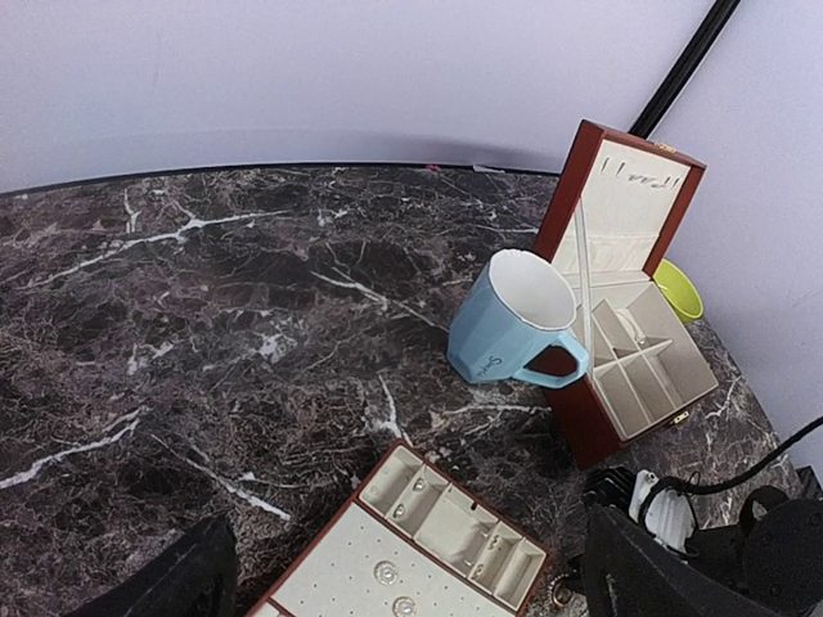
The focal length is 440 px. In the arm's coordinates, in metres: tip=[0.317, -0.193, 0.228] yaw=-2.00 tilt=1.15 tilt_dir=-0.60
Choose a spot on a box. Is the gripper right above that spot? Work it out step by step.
Box: at (413, 546)
Going straight down, the gripper lands at: (301, 589)
Error right in the image ≈ 0.074 m
Error up in the image ≈ 0.034 m
Image right, in the arm's axes = (cos(yaw), sin(yaw)) = (cos(-2.00), sin(-2.00)) = (-0.416, -0.909)
Image up, in the arm's axes = (-sin(yaw), cos(yaw)) = (0.909, -0.416)
Move = error right × image right + error up × image up = 0.074 × (-0.416, -0.909) + 0.034 × (0.909, -0.416) = (0.000, -0.081) m
New position = tip + move = (0.317, -0.193) + (0.000, -0.081) = (0.317, -0.274) m
Distance to move = √(0.000² + (-0.081)²) = 0.081 m
Lined up (within 0.02 m)? 0.081 ≥ 0.02, so no
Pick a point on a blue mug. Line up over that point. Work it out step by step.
Blue mug: at (486, 350)
Going straight down, the gripper lands at: (301, 589)
Error right in the image ≈ 0.124 m
Error up in the image ≈ 0.181 m
Image right, in the arm's axes = (cos(yaw), sin(yaw)) = (cos(-2.00), sin(-2.00)) = (-0.416, -0.909)
Image up, in the arm's axes = (-sin(yaw), cos(yaw)) = (0.909, -0.416)
Move = error right × image right + error up × image up = 0.124 × (-0.416, -0.909) + 0.181 × (0.909, -0.416) = (0.113, -0.188) m
New position = tip + move = (0.317, -0.193) + (0.113, -0.188) = (0.430, -0.381) m
Distance to move = √(0.113² + (-0.188)²) = 0.219 m
Already lined up (within 0.02 m)? 0.219 ≥ 0.02, so no
